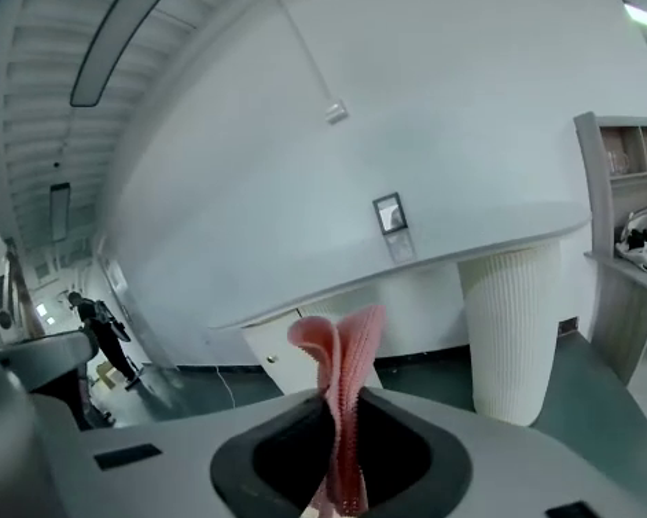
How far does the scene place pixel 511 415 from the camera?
1.304 feet

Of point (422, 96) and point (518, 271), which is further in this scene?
point (422, 96)

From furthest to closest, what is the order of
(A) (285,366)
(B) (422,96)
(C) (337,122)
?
(C) (337,122)
(B) (422,96)
(A) (285,366)

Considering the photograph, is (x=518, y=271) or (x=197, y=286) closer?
(x=518, y=271)

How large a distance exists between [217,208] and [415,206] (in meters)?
1.098

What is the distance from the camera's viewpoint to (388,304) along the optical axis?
960 mm

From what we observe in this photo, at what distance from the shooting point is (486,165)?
0.643m

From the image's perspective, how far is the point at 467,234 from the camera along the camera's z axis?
0.417 meters

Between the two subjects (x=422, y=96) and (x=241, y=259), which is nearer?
(x=422, y=96)

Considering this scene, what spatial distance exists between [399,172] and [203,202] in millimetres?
1148

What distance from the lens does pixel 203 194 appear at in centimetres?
121.3

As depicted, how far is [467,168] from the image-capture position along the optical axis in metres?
0.678

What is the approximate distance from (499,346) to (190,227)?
174.7 centimetres

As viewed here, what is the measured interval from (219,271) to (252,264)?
31.6cm

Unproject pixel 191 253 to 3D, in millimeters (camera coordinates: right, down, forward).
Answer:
(-967, -57, 1409)

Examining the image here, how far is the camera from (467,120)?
0.627 metres

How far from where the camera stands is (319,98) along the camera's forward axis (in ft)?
2.703

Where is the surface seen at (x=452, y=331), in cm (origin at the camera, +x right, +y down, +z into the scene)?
(64.2, 35.5, 86.6)

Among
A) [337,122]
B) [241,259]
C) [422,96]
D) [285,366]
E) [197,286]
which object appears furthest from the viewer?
[197,286]

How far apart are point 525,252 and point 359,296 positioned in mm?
763

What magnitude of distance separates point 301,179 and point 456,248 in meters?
0.788

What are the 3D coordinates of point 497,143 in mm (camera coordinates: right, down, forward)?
(663, -480, 602)

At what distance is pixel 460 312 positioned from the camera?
0.827m
